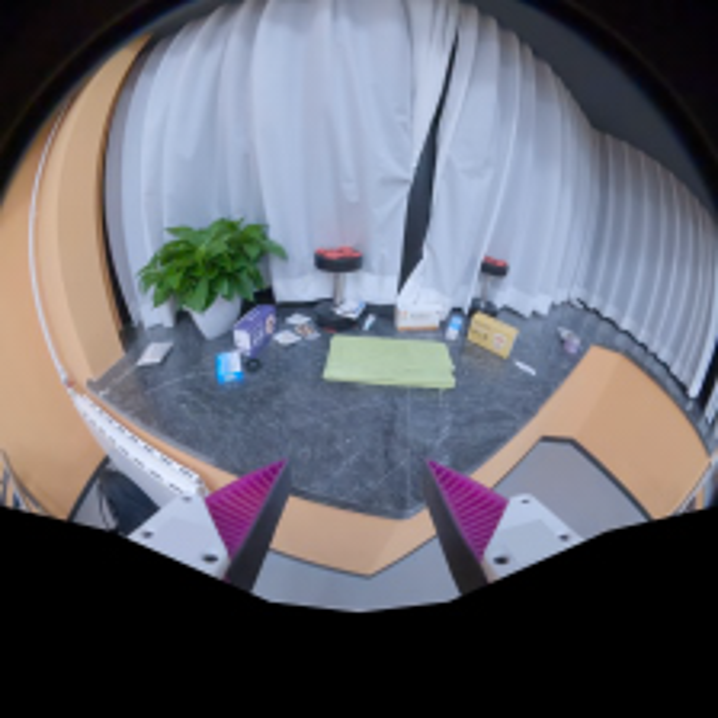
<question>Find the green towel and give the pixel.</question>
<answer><392, 367></answer>
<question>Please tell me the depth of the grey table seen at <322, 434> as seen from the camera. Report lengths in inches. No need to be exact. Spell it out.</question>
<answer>twenty-four inches</answer>
